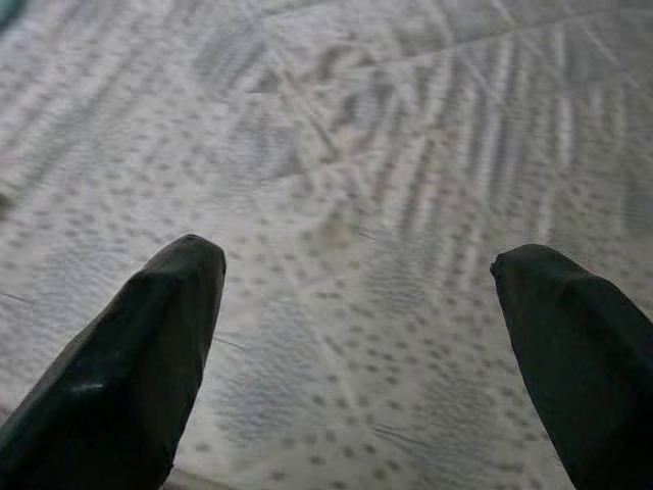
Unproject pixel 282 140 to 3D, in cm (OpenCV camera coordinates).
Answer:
(-4.4, -9.6, 39.5)

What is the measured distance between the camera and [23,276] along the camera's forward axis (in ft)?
1.025

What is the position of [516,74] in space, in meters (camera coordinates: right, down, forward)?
(0.222, -0.198, 0.487)

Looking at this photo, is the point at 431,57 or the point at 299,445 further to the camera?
the point at 431,57

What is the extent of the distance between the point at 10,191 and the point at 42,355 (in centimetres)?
14.0

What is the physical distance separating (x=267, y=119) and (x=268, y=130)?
12 mm

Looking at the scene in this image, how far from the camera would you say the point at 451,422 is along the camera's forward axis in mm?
324

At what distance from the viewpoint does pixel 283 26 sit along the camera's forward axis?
1.480ft

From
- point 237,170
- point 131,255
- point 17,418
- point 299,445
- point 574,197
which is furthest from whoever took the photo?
point 574,197

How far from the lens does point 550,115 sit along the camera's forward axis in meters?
0.471

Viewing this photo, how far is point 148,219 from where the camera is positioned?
344 millimetres

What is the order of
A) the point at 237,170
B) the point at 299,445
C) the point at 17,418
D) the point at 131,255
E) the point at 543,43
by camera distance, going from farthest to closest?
the point at 543,43 → the point at 237,170 → the point at 131,255 → the point at 299,445 → the point at 17,418

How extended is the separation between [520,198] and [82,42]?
45.9 centimetres

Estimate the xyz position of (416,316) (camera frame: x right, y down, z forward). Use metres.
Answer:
(0.075, 0.064, 0.350)

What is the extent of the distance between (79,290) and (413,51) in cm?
41.3

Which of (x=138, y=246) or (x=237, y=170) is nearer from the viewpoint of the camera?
(x=138, y=246)

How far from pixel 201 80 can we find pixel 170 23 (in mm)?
79

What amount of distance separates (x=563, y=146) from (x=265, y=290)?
1.191 ft

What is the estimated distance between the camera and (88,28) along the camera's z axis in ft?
1.337

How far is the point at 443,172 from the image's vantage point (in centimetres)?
41.2

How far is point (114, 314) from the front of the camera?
0.065m

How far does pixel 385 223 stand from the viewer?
1.244 ft

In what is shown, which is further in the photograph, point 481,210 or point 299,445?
point 481,210
